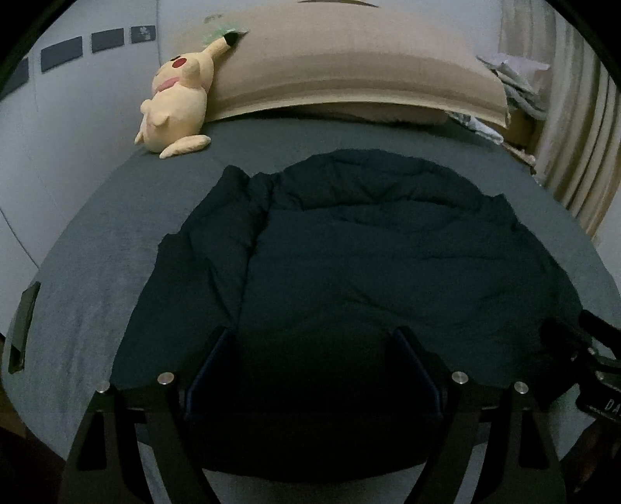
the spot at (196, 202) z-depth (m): 0.29
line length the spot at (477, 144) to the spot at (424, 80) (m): 0.35
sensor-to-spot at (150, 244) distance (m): 0.24
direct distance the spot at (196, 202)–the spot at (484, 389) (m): 0.35
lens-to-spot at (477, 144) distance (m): 0.62
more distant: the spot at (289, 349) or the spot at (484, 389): spot at (289, 349)
